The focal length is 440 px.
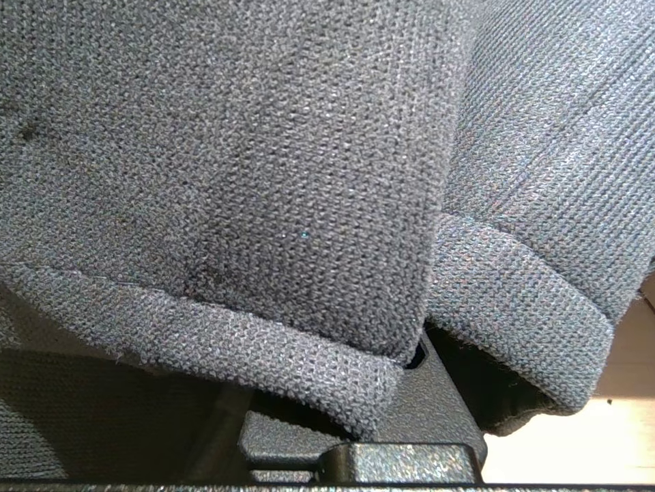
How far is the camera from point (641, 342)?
935 millimetres

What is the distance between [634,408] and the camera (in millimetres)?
824

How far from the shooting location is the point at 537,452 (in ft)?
2.465

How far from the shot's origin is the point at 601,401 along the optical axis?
0.829 m
